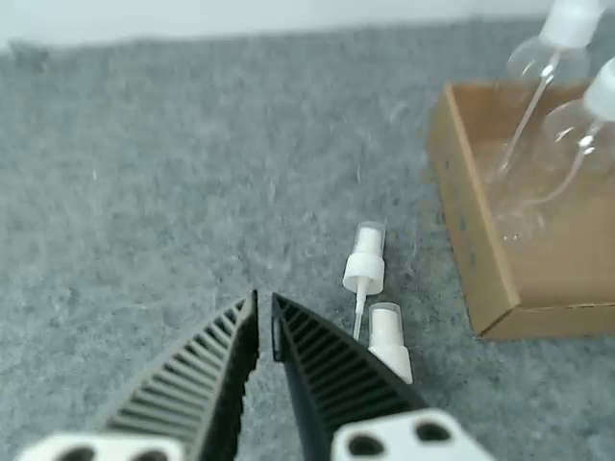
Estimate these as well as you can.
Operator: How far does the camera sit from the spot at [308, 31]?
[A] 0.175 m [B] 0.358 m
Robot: [B] 0.358 m
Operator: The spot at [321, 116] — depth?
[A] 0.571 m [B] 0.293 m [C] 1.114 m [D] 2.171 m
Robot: [B] 0.293 m
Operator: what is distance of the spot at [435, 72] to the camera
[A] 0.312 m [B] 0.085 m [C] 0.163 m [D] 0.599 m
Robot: [A] 0.312 m
